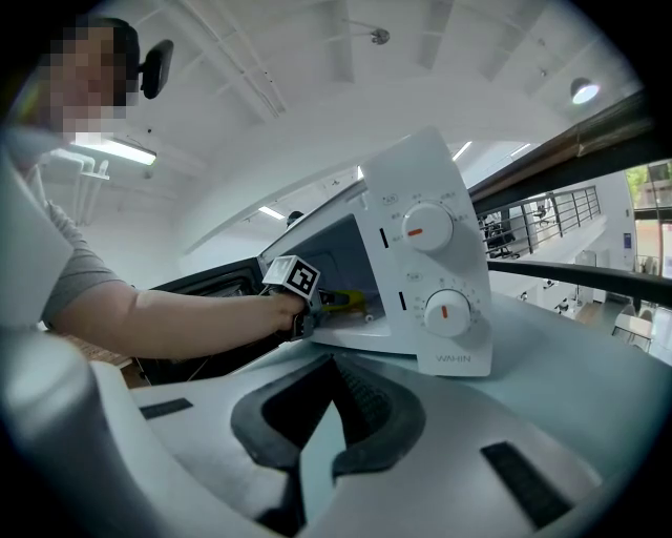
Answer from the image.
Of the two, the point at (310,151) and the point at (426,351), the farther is the point at (310,151).
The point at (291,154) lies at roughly 177 centimeters from the camera.
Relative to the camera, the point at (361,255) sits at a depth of 50 centimeters.
